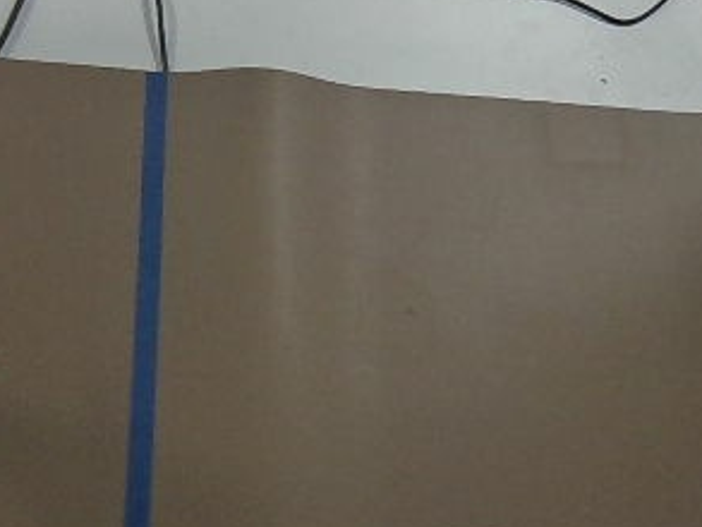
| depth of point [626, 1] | 0.744 meters. |
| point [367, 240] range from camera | 0.525 meters. |
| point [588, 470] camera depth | 0.515 meters. |
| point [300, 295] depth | 0.509 meters. |
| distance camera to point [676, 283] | 0.558 meters. |
